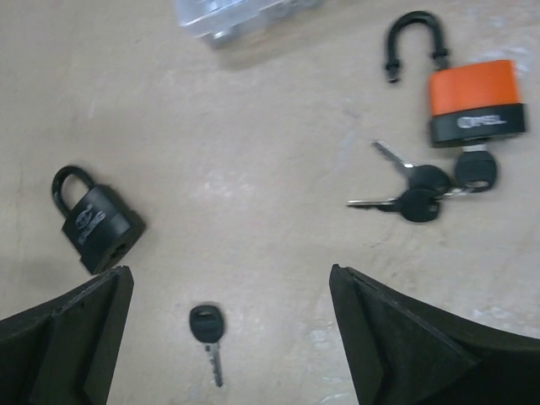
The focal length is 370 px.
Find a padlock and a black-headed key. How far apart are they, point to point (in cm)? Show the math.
Padlock: at (104, 227), depth ~ 27.1 cm
Black-headed key: at (417, 204), depth ~ 22.1 cm
Gap in the image plane ~ 20.8 cm
Depth gap = 27.1 - 22.1 = 5.0 cm
Straight-line distance = sqrt(gap in the image plane**2 + depth gap**2) = sqrt(20.8**2 + 5.0**2) = 21.4 cm
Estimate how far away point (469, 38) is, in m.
0.22
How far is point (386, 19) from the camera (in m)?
0.23
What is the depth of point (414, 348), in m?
0.08
